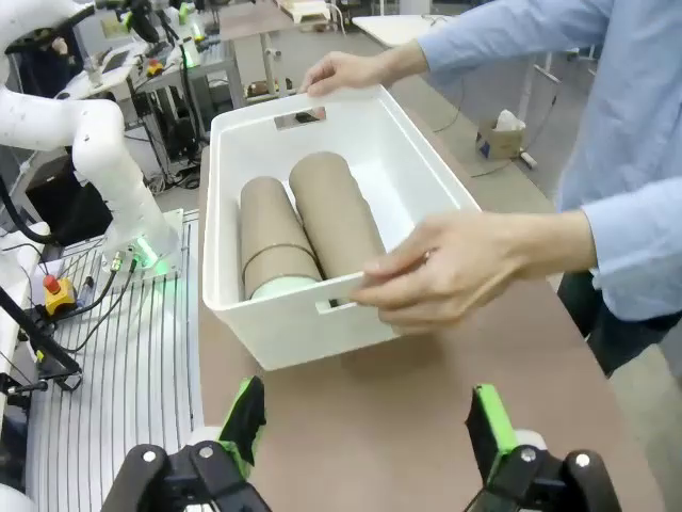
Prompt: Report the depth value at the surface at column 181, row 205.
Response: About 230.1 centimeters.

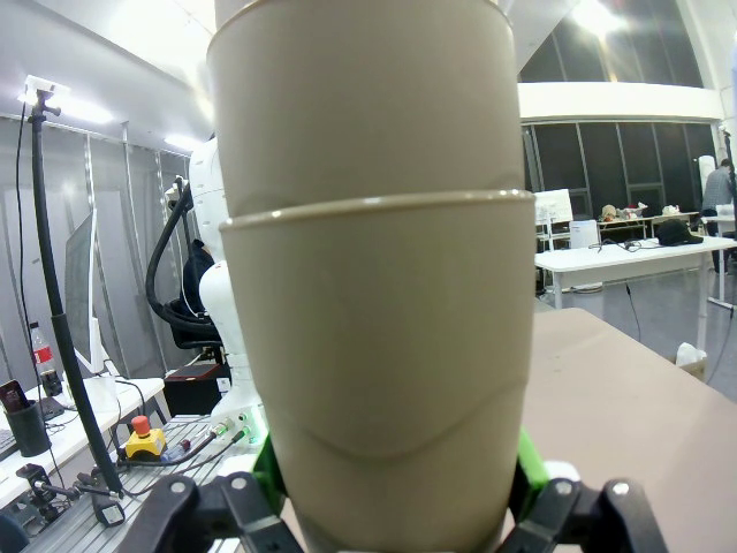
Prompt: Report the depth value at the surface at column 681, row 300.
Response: About 332.5 centimeters.

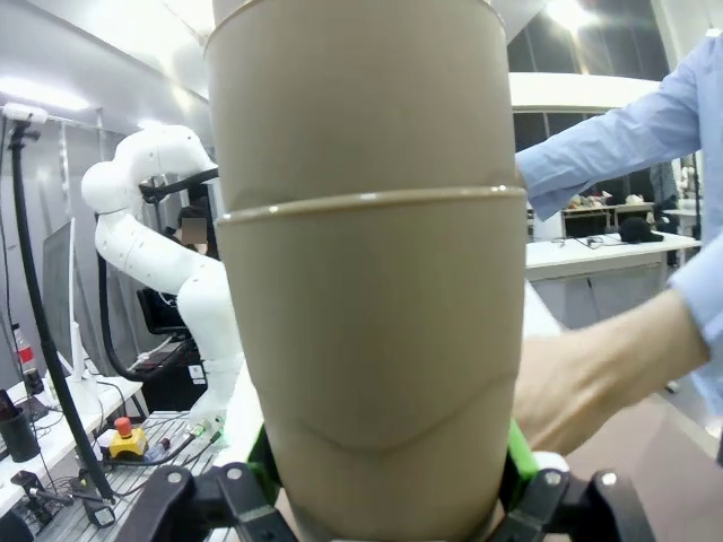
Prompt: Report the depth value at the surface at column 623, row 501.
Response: About 6.8 centimeters.

